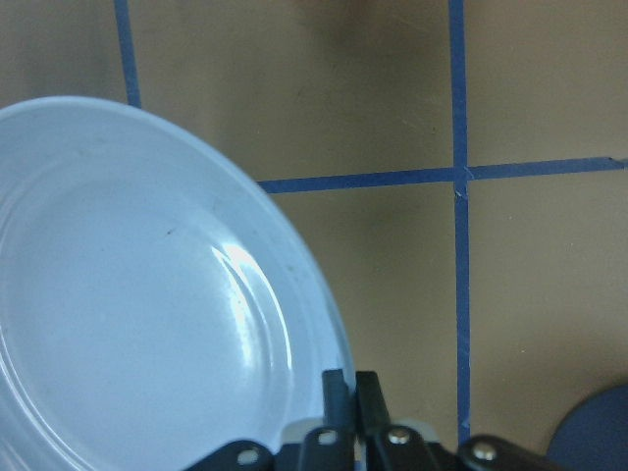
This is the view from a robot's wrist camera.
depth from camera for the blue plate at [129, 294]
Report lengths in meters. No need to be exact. 0.18 meters
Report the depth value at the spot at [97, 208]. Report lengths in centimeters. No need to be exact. 17 centimeters
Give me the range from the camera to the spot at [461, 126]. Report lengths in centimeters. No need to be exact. 33 centimeters
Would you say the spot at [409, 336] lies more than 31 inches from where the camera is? no
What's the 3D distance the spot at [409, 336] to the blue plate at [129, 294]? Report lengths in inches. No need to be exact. 9 inches
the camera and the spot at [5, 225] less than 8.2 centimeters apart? no
